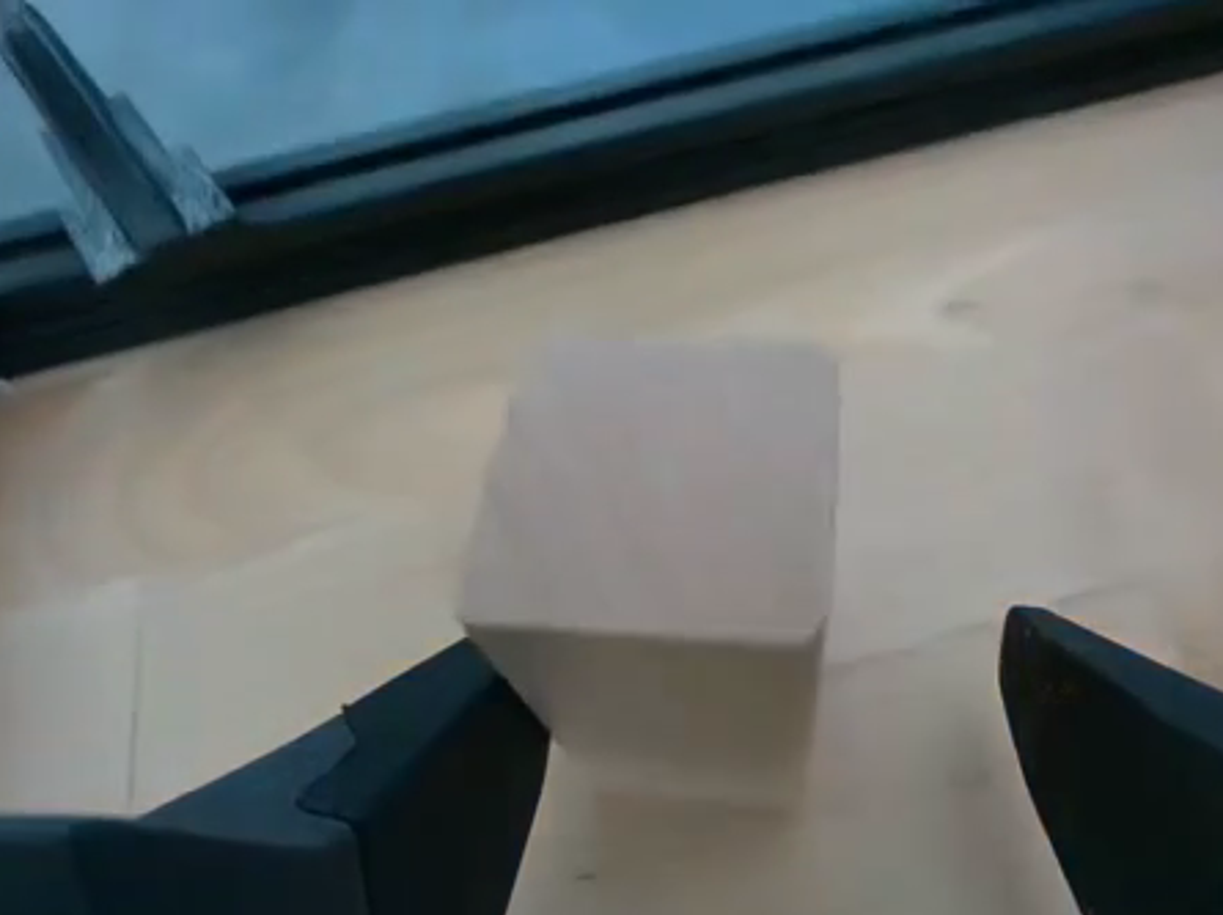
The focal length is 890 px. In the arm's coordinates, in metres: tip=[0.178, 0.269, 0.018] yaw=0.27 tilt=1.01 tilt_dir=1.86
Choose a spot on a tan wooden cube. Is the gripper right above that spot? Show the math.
Tan wooden cube: pixel (660, 561)
Where the gripper would land: (774, 657)
Offset right in the image ≈ -0.011 m
Offset up in the image ≈ -0.011 m, after correcting for the viewing angle (in raw pixels, the point is above the landing spot)
Image right, in the arm's axes = (cos(yaw), sin(yaw)) = (cos(0.27), sin(0.27)) = (0.964, 0.267)
Image up, in the arm's axes = (-sin(yaw), cos(yaw)) = (-0.267, 0.964)
Move = offset right × image right + offset up × image up = -0.011 × (0.964, 0.267) + (-0.011) × (-0.267, 0.964) = (-0.008, -0.014) m
Target = tip + move = (0.178, 0.269) + (-0.008, -0.014) = (0.170, 0.255) m
Distance to move = √((-0.008)² + (-0.014)²) = 0.016 m
Lined up (within 0.02 m)? 0.016 < 0.02, so yes
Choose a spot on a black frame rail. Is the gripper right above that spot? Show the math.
Black frame rail: pixel (633, 138)
Where the gripper would land: (774, 657)
Offset right in the image ≈ -0.021 m
Offset up in the image ≈ 0.103 m
Image right, in the arm's axes = (cos(yaw), sin(yaw)) = (cos(0.27), sin(0.27)) = (0.964, 0.267)
Image up, in the arm's axes = (-sin(yaw), cos(yaw)) = (-0.267, 0.964)
Move = offset right × image right + offset up × image up = -0.021 × (0.964, 0.267) + 0.103 × (-0.267, 0.964) = (-0.048, 0.094) m
Target = tip + move = (0.178, 0.269) + (-0.048, 0.094) = (0.130, 0.363) m
Distance to move = √((-0.048)² + 0.094²) = 0.106 m
Lined up (within 0.02 m)? 0.106 ≥ 0.02, so no
